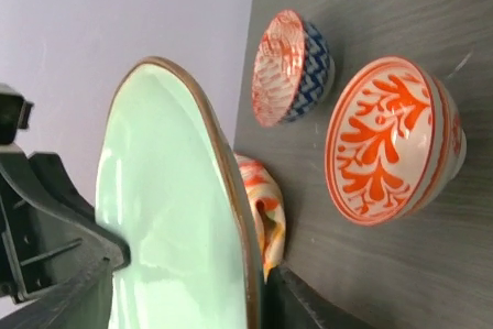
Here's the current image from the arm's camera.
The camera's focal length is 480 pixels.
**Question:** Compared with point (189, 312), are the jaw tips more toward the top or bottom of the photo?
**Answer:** top

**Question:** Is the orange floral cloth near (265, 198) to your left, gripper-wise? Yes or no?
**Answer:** no

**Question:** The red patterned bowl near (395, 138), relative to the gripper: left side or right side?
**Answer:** right

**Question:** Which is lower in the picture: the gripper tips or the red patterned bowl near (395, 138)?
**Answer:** the gripper tips

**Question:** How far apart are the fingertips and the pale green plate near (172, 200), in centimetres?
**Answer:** 7.2

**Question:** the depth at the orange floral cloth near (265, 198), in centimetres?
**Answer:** 52.4

